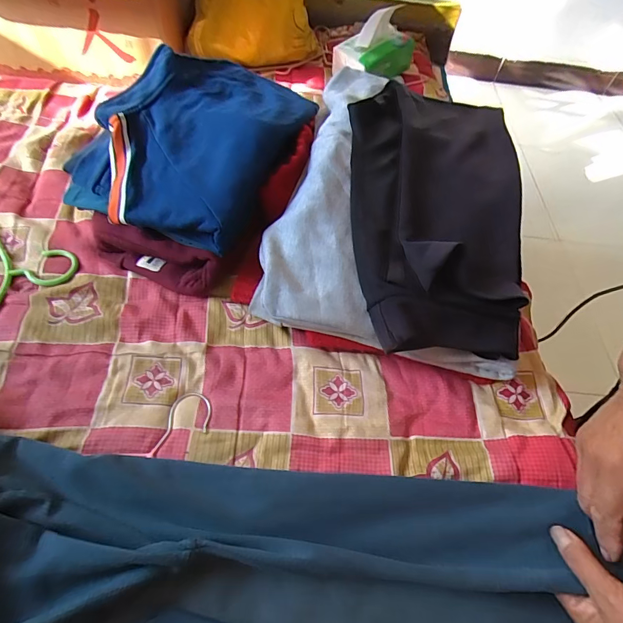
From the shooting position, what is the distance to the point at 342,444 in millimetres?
410

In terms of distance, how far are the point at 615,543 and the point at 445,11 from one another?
1.05 m

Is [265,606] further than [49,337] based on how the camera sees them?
No

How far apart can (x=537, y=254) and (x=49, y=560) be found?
1541mm

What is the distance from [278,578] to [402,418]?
190 millimetres

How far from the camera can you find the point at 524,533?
349 millimetres

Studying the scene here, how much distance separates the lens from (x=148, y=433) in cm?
39.9

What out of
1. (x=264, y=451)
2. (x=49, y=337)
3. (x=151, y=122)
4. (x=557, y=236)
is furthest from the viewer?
(x=557, y=236)

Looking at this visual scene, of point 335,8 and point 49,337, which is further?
point 335,8

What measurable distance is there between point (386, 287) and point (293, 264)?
10.9 centimetres

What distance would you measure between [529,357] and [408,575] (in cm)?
27.5

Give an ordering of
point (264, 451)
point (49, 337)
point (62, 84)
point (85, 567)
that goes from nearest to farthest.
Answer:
point (85, 567) → point (264, 451) → point (49, 337) → point (62, 84)

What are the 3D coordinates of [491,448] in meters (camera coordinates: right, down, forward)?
(0.186, 0.141, 0.407)

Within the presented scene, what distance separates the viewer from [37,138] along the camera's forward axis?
0.62 metres

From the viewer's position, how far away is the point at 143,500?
0.35m

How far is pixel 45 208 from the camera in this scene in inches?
21.65

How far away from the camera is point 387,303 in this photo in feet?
1.33

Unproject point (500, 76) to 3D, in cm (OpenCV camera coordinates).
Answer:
(105.0, -130.4, 218.8)

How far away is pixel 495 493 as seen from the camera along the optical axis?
372 mm

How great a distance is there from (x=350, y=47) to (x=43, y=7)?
1.681 feet

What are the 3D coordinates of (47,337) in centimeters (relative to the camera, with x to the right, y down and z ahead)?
(-29.8, 2.9, 44.6)

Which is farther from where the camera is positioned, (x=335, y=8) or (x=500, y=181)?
(x=335, y=8)

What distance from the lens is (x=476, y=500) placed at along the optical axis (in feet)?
1.21
